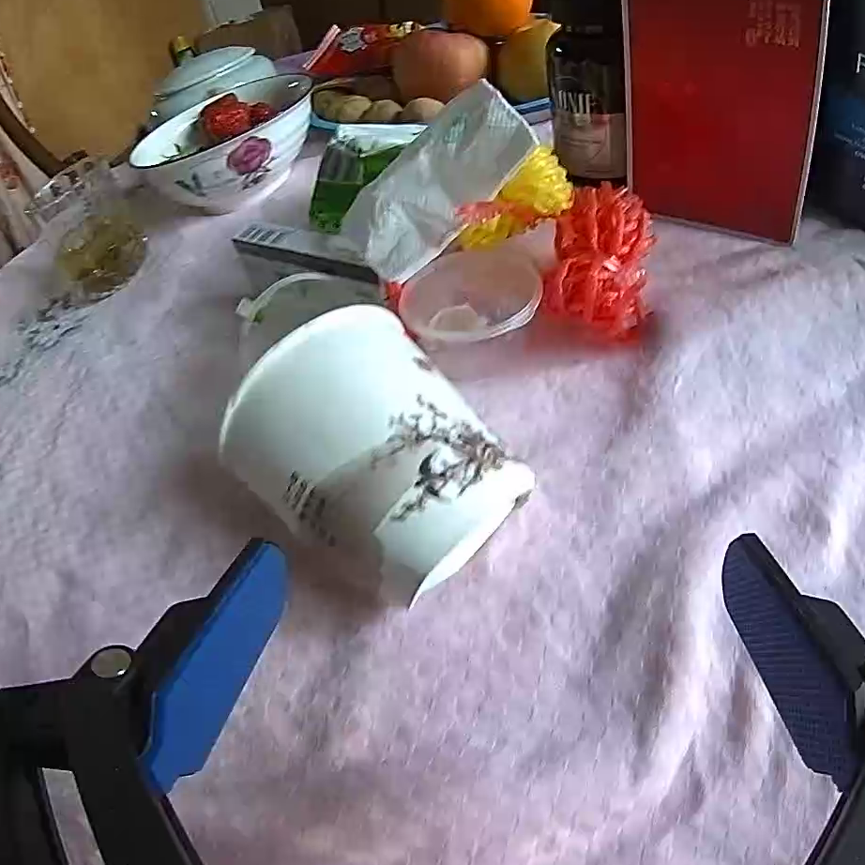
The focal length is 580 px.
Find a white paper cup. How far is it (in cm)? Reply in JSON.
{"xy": [344, 429], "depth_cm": 16.3}
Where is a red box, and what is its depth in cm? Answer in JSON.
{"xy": [725, 36], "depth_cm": 21.2}
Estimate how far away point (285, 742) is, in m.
0.14
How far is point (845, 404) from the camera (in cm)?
20.1
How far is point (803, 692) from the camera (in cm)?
7.3
